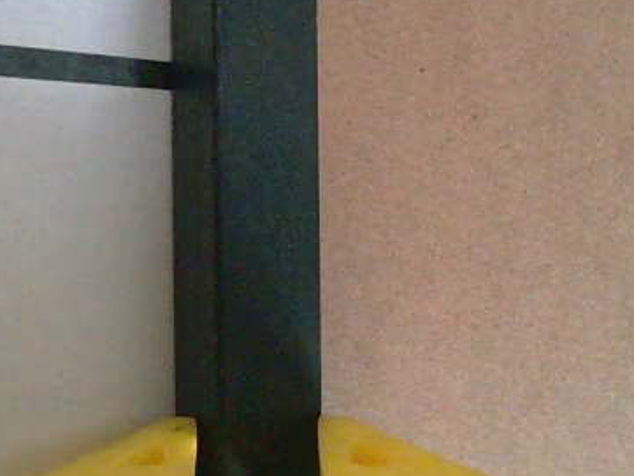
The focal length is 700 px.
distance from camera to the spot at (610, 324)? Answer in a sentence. The spot at (610, 324) lies at roughly 14.7 centimeters from the camera.
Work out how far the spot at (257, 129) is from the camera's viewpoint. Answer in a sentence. The z-distance from the camera to the spot at (257, 129) is 8.9 centimeters.
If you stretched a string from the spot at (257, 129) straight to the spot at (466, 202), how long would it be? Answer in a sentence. Measured point to point, the spot at (257, 129) and the spot at (466, 202) are 5.0 centimeters apart.
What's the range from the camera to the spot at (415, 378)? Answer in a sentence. The distance between the lens and the spot at (415, 378) is 12.0 centimeters.
